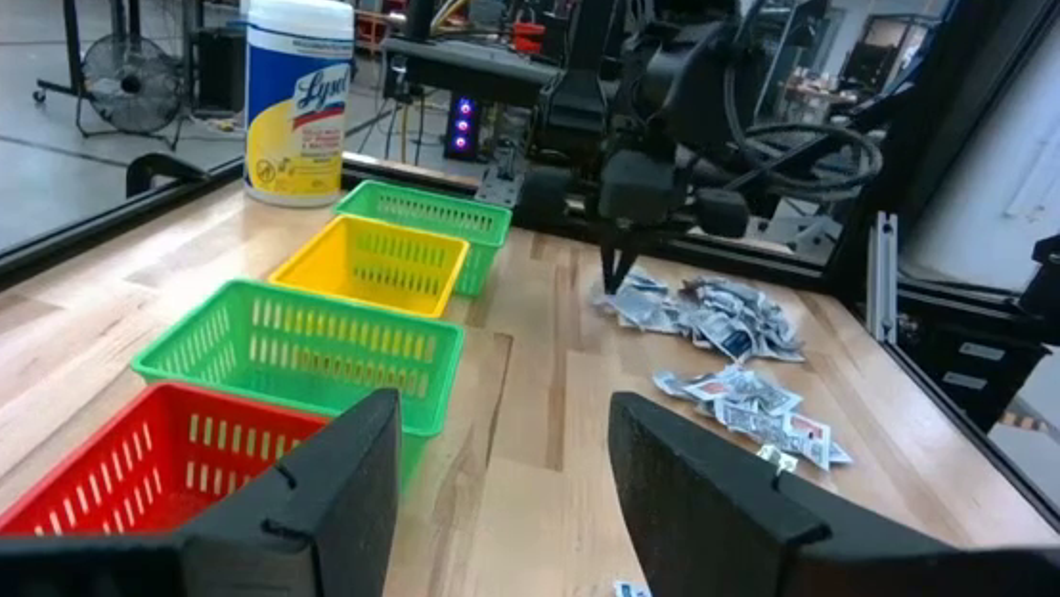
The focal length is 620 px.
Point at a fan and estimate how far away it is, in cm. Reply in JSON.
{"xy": [131, 73], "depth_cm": 316.5}
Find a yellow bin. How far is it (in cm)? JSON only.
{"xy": [374, 263], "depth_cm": 49.6}
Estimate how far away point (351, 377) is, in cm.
37.2
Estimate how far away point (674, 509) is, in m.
0.081
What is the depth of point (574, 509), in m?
0.295
